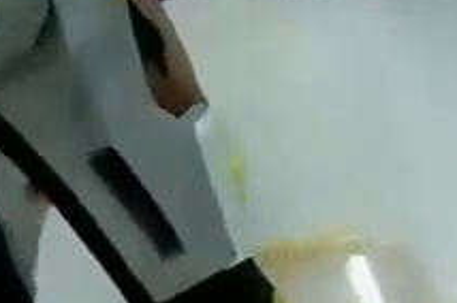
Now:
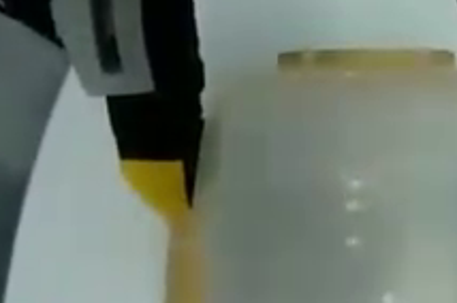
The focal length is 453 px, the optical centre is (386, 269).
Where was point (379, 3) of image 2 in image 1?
[276, 77]
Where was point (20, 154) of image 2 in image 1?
[30, 232]
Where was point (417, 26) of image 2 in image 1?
[304, 88]
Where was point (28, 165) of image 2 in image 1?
[37, 238]
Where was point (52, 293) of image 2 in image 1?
out of view
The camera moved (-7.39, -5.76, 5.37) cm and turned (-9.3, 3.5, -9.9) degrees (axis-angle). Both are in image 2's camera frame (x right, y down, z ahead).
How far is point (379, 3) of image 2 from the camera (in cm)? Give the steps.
Match in image 1: (276, 77)
Lens distortion: too large to triangulate
Depth ~ 25.5 cm
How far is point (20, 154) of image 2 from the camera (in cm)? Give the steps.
Match in image 1: (30, 232)
Lens distortion: too large to triangulate
Depth ~ 21.3 cm
